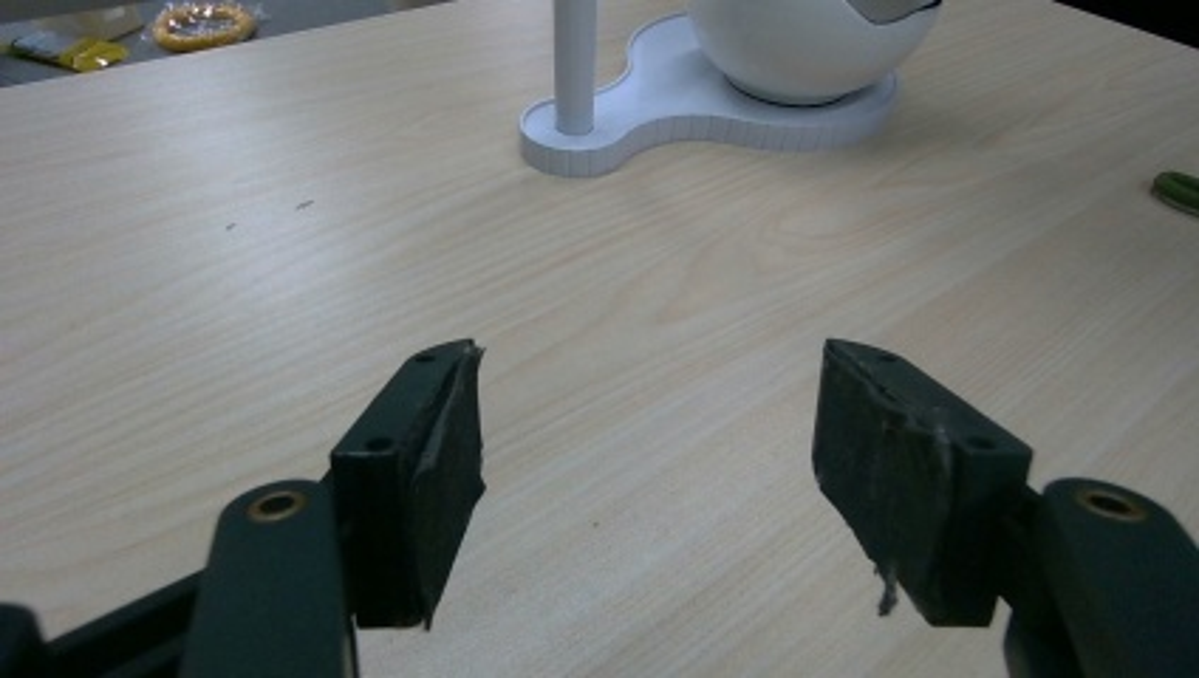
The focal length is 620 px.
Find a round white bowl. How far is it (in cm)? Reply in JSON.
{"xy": [796, 49], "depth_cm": 30.0}
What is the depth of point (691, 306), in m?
0.255
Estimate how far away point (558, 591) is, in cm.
17.4
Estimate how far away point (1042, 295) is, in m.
0.269
